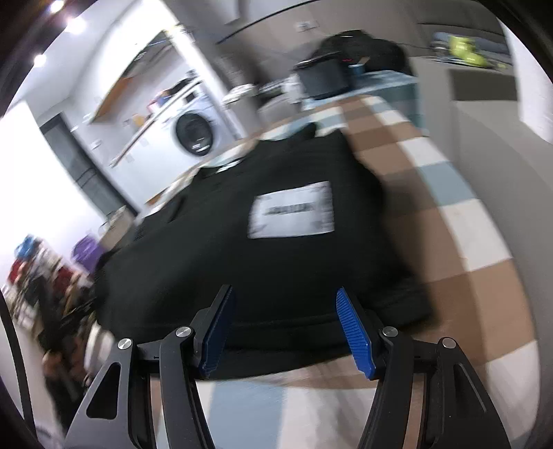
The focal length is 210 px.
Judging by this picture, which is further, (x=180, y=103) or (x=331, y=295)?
(x=180, y=103)

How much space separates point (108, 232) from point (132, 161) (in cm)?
142.1

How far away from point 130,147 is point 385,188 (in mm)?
3013

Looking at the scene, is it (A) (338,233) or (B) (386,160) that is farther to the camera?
(B) (386,160)

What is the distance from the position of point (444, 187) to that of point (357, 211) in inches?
4.51

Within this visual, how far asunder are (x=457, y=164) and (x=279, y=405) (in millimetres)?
723

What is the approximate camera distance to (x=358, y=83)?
0.92 m

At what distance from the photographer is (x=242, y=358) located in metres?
0.15

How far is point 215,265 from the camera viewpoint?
164 mm

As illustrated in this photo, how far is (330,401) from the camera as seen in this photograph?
0.11m

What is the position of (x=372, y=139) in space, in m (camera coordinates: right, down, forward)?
(0.130, -0.152, 0.274)

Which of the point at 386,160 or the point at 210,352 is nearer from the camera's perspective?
the point at 210,352

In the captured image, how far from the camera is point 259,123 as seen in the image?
1.71 m

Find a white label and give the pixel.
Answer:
(294, 211)

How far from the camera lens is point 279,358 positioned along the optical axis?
0.468ft

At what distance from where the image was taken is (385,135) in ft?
0.87

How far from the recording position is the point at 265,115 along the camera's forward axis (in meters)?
1.65

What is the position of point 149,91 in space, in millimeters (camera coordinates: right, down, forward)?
(-1767, -1934, 1805)
